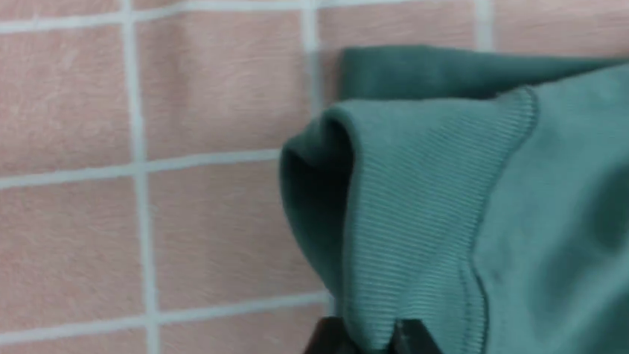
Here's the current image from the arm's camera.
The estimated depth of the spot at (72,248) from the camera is 6.6 in.
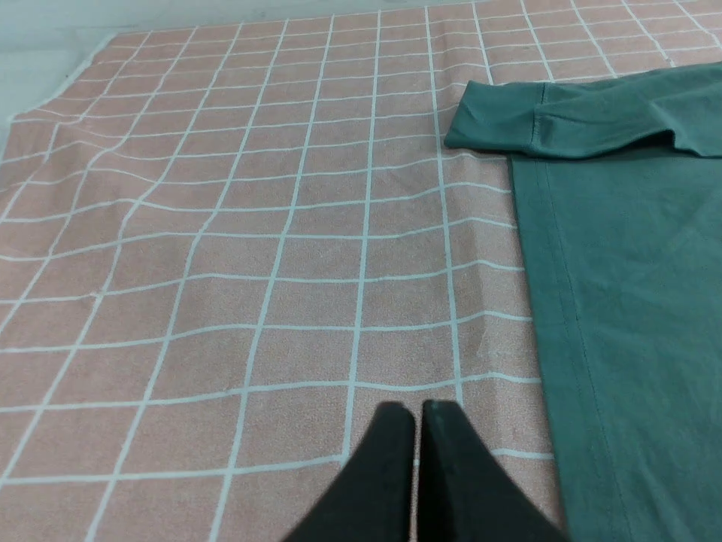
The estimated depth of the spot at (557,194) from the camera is 15.5 in.
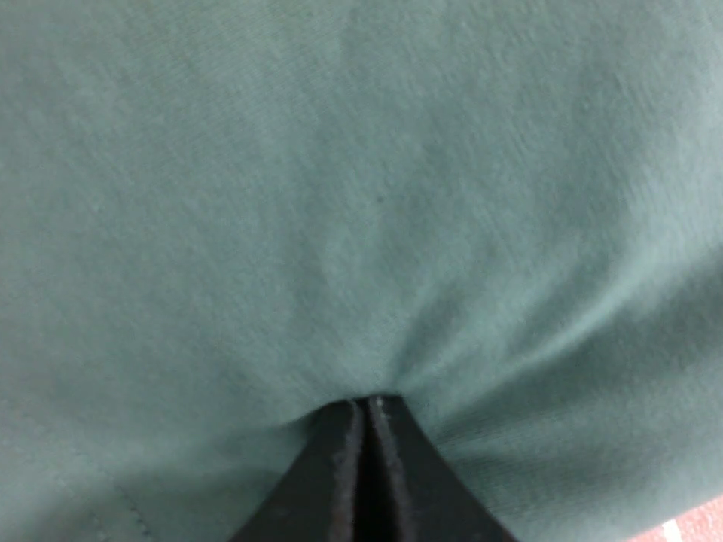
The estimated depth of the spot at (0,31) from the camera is 3.5 in.
